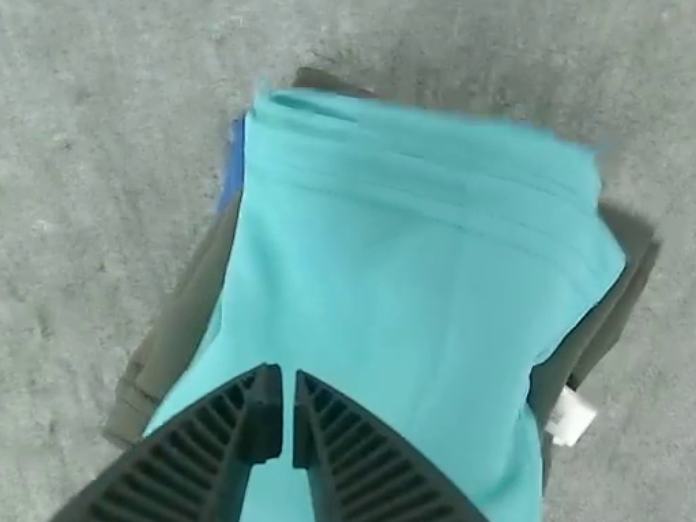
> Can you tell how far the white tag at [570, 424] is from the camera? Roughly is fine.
20 centimeters
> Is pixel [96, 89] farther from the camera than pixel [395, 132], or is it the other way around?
pixel [96, 89]
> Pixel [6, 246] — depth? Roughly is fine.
28 centimeters
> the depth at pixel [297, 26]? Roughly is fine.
29 centimeters
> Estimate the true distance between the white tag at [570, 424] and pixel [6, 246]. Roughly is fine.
25 centimeters
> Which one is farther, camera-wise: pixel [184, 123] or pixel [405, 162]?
pixel [184, 123]
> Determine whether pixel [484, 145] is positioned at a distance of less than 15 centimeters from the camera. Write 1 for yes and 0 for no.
0
